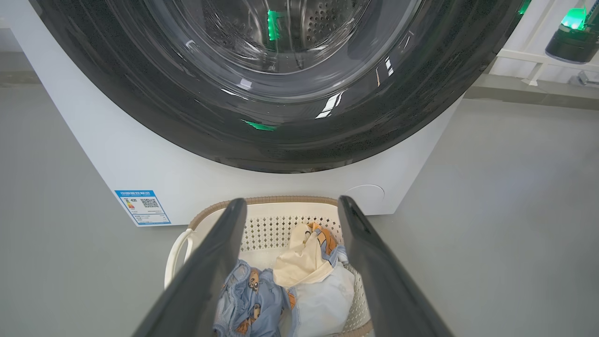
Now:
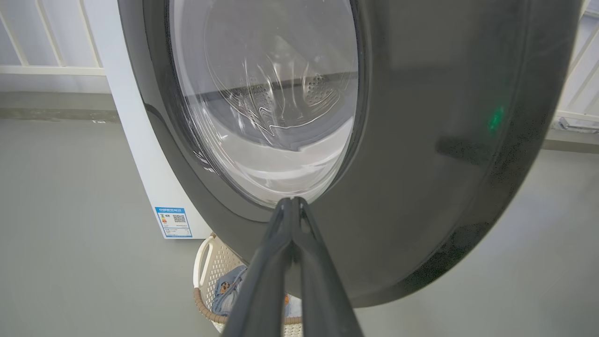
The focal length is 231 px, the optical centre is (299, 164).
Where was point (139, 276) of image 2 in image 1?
[107, 275]
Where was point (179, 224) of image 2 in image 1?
[151, 209]
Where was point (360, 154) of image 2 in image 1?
moved
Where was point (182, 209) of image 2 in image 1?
[151, 192]
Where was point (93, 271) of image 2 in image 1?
[50, 271]
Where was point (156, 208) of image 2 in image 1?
[117, 192]
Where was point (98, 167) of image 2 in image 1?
[56, 139]
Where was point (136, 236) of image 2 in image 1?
[102, 223]
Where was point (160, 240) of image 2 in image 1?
[133, 228]
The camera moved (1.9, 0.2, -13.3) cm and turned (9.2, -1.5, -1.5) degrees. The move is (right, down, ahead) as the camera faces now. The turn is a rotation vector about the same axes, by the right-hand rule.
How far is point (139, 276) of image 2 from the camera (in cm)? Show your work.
Same point in image 1: (107, 275)
Lens distortion: too large to triangulate
Estimated depth ≈ 50.7 cm
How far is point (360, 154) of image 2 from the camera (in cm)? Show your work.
Same point in image 1: it moved, so can't triangulate
Estimated depth ≈ 14.2 cm
